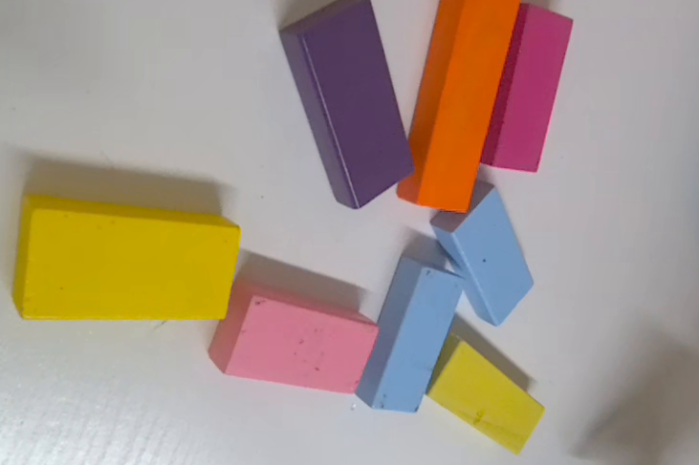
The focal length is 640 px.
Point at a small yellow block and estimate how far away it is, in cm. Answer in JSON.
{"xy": [110, 264], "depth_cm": 18.1}
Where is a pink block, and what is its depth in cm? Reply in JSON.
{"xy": [543, 32], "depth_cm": 25.3}
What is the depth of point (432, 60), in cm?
23.7
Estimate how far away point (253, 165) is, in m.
0.213
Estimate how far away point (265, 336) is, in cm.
22.1
